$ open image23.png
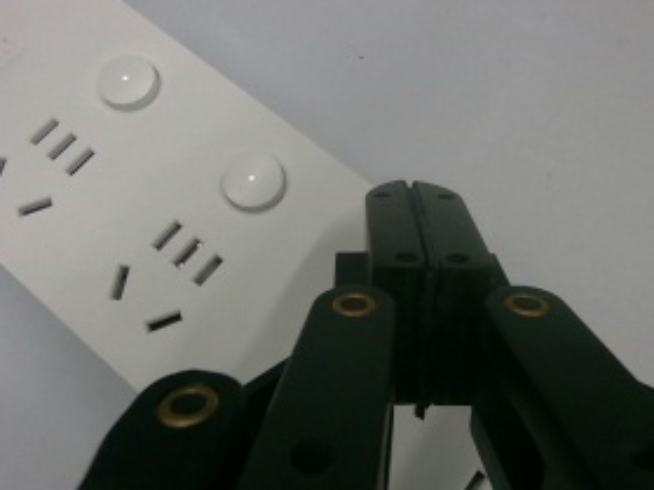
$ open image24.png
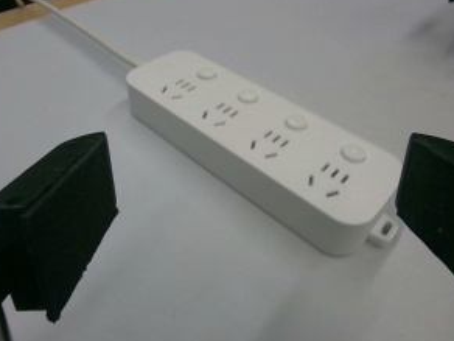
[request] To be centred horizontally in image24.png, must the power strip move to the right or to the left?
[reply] left
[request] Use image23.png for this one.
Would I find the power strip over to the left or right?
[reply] left
